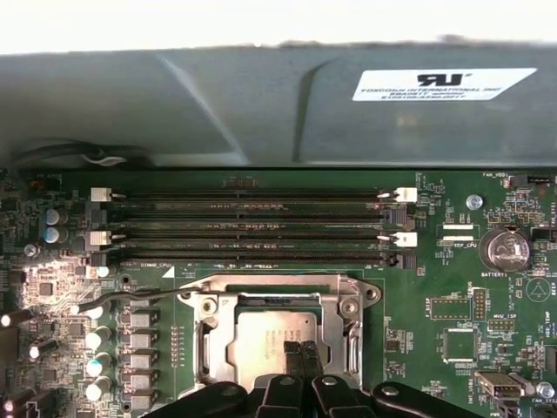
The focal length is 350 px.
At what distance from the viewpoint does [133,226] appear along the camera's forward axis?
175mm

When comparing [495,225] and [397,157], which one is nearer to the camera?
[397,157]

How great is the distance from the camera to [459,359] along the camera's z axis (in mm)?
173

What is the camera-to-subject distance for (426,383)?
0.569 ft

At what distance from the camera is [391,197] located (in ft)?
0.537

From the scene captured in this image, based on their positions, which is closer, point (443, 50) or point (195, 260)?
point (443, 50)

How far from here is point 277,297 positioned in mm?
172

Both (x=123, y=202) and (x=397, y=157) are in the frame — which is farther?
(x=123, y=202)

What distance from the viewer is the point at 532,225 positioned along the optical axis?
172 mm

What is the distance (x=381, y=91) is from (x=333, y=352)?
13.3cm

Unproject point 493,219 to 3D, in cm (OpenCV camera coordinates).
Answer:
(10.9, 0.3, 17.3)

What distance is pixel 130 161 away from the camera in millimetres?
167

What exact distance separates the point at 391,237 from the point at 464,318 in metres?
0.061

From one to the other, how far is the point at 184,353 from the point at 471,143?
0.531ft

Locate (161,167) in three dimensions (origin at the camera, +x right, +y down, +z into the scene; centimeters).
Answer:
(-6.1, -2.3, 17.8)

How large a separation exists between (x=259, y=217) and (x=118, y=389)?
0.116 metres

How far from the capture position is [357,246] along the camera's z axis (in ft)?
0.564
